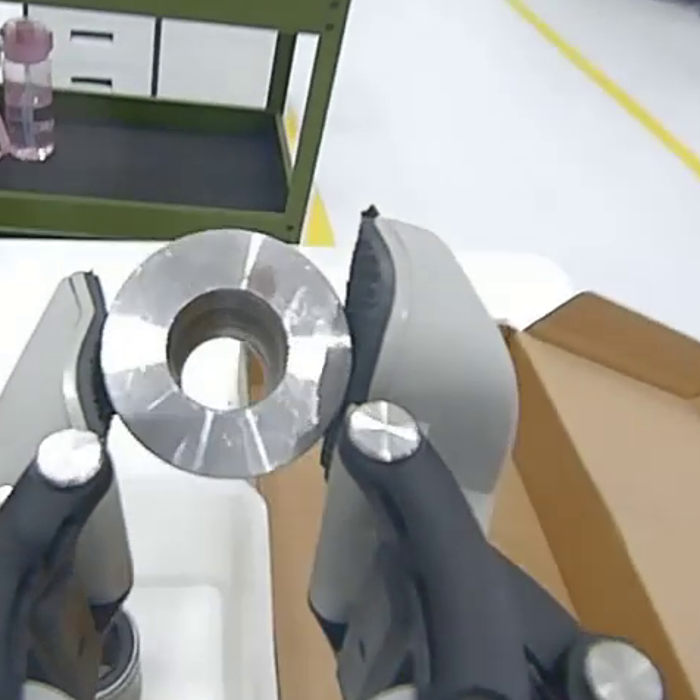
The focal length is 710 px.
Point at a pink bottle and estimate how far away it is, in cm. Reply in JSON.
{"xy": [16, 125], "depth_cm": 108.9}
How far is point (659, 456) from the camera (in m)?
0.488
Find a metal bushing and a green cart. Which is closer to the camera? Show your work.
Metal bushing: at (246, 287), depth ≈ 11.6 cm
Green cart: at (140, 168), depth ≈ 112.6 cm
Depths: 11.6 < 112.6
Closer: metal bushing
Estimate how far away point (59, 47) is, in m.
1.896
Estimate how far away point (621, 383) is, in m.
0.544
